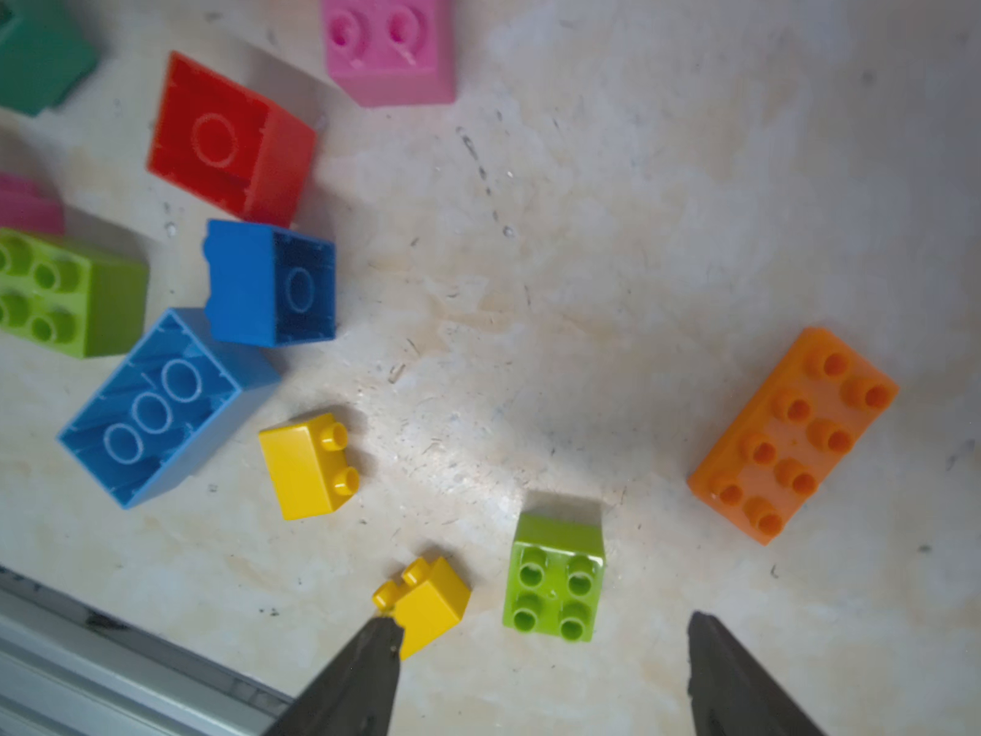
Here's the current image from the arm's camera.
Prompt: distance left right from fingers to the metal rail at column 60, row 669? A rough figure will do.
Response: 0.22 meters left.

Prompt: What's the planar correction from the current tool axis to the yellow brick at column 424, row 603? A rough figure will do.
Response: Go 0.04 meters left and 0.04 meters down.

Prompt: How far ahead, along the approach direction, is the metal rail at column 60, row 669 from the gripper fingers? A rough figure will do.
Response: It's 0.05 meters.

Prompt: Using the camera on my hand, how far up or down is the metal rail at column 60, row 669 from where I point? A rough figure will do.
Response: Jog 0.10 meters down.

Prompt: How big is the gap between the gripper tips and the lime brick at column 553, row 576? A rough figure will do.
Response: Looks like 0.04 meters.

